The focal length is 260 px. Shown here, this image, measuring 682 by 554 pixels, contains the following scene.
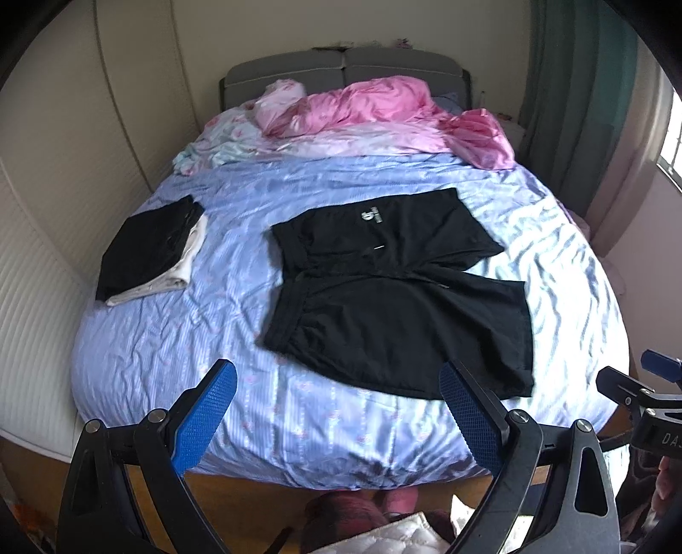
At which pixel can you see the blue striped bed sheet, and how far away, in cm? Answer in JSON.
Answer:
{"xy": [179, 349], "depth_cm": 46.8}

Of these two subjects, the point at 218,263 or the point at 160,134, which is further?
the point at 160,134

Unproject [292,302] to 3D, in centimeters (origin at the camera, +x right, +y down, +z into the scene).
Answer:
(-8.5, 2.5, 49.2)

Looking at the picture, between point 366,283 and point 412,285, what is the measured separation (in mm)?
92

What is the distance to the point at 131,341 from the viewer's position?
1.601 ft

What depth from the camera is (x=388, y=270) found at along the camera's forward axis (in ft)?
1.720

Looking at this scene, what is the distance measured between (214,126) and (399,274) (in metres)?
1.202

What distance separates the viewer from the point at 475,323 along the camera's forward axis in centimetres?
44.5

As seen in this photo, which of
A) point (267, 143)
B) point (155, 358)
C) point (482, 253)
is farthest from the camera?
point (267, 143)

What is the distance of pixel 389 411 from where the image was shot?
39.7 cm

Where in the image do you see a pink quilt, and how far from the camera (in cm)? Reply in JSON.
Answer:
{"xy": [383, 115], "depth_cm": 88.1}

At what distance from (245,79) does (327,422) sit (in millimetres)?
2111

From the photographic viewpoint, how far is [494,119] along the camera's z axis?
726 millimetres

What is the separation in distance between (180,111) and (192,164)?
126.1 cm

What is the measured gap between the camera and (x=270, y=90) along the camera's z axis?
40.12 inches

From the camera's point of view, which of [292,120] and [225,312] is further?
[292,120]

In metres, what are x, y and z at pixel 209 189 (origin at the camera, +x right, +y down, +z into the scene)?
(-0.430, -0.336, 0.764)

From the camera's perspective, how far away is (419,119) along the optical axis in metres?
0.901

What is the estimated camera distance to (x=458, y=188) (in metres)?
0.702
